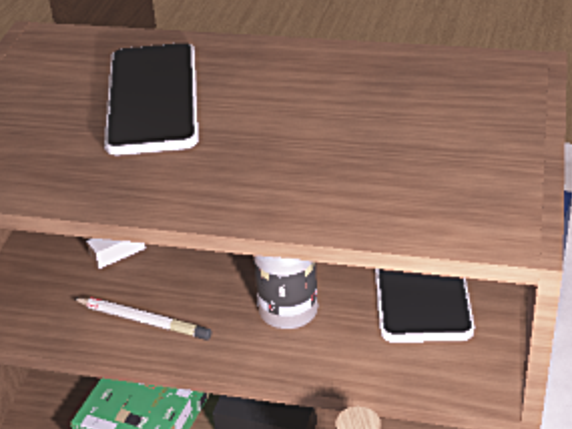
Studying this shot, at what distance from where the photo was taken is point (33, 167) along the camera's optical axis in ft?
2.75

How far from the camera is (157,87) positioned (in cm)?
90.2

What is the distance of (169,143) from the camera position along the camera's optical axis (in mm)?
842

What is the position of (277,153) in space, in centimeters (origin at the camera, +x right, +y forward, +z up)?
(-0.6, 83.7, 4.7)

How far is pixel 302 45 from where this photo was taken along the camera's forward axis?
3.139 ft

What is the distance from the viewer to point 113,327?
920mm

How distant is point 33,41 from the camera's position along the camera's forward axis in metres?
0.99

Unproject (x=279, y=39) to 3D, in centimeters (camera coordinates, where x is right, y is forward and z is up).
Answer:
(-0.5, 96.7, 15.6)

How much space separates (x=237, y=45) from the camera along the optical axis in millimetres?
963

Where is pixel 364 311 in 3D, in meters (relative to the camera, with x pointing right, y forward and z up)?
(0.065, 0.921, -0.081)

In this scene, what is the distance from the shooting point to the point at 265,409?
1.00m

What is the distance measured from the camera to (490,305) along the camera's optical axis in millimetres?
919
